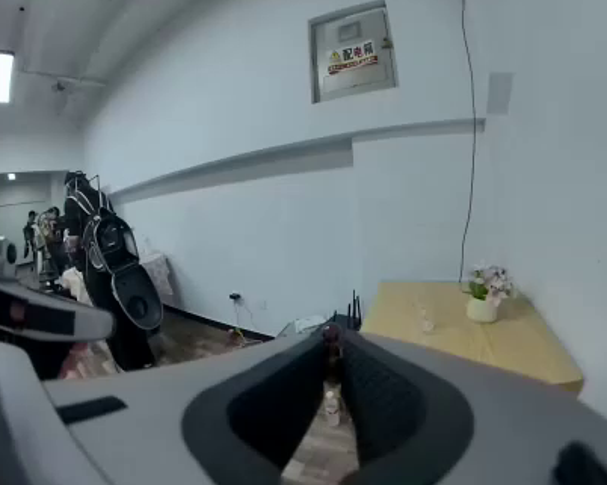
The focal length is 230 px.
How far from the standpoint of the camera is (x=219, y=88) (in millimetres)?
1412

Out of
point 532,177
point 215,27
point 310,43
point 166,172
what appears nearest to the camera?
point 532,177

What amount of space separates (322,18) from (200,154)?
49.81 inches

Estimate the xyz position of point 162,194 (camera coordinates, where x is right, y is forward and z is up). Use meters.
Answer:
(-1.506, 2.220, 0.482)

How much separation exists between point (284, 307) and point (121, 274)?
1.18 meters

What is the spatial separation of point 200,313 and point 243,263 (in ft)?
3.15

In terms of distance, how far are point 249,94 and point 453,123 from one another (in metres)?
1.22

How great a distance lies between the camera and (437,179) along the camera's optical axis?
0.94m

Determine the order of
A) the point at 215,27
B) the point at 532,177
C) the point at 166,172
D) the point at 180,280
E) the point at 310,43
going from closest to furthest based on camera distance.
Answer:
1. the point at 532,177
2. the point at 310,43
3. the point at 215,27
4. the point at 166,172
5. the point at 180,280

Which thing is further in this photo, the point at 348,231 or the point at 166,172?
the point at 166,172

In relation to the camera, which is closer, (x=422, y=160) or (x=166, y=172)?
(x=422, y=160)

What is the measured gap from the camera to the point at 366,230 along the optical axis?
1.17 meters

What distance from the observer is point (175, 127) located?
67.33 inches

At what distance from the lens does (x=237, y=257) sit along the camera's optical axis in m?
1.82

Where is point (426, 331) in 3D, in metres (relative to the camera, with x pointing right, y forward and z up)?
(0.374, 0.629, -0.285)

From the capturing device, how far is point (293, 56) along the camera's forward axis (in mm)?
1104

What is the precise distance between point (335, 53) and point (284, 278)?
147.7 centimetres

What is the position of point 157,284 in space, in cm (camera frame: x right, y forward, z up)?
(-137.6, 200.2, -41.4)

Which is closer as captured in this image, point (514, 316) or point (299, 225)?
point (514, 316)

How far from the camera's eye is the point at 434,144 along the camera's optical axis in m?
0.91

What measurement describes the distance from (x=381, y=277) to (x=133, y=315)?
166.0 cm

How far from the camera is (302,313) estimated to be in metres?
1.62

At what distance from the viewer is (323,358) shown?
108 mm
